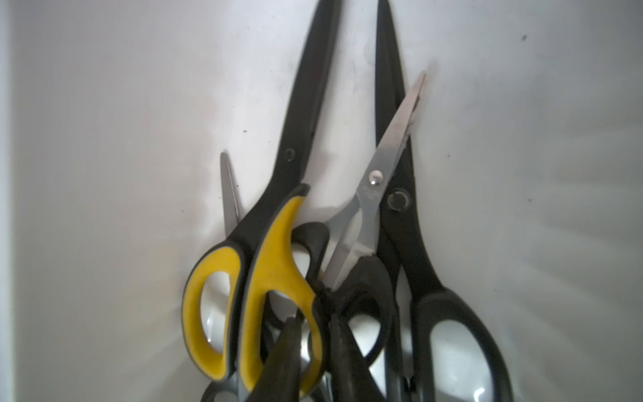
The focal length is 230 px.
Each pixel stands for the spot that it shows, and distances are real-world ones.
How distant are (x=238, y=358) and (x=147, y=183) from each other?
10.0 cm

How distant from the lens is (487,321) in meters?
0.098

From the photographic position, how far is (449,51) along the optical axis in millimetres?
90

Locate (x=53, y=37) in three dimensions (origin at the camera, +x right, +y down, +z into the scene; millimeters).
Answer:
(-151, -87, 129)

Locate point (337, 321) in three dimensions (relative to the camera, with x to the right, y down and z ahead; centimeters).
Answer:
(0.7, 3.9, 7.7)

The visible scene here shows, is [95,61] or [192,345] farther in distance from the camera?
[95,61]

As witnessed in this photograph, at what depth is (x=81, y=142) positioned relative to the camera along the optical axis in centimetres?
13.2

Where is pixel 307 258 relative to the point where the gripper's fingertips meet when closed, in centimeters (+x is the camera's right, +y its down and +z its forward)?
(-0.5, -2.7, 0.2)

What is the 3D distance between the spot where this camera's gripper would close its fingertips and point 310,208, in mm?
49

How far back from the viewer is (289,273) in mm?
82

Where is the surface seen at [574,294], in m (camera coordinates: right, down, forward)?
(0.104, 0.035, 0.090)

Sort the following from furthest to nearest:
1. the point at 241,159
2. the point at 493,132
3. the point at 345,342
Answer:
1. the point at 241,159
2. the point at 493,132
3. the point at 345,342

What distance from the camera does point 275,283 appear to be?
82mm

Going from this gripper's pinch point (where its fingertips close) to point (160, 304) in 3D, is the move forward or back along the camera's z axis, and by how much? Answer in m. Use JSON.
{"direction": "forward", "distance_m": 0.036}

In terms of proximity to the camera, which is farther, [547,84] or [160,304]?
[160,304]

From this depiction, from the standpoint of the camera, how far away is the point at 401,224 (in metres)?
0.091

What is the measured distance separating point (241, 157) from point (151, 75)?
6.5 centimetres

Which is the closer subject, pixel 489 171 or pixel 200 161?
pixel 489 171

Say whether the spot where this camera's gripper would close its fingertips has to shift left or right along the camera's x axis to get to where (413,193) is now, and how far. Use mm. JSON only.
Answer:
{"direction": "right", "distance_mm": 38}

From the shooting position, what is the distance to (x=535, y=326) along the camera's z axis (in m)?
0.094

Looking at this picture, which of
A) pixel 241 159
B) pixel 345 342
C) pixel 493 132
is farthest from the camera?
pixel 241 159

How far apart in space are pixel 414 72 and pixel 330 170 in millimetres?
51

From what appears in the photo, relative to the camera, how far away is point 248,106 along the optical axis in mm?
110

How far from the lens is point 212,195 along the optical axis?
118 millimetres

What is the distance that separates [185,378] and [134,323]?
0.043 m

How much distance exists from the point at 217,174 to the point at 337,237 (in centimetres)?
6.8

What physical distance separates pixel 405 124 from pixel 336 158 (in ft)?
0.103
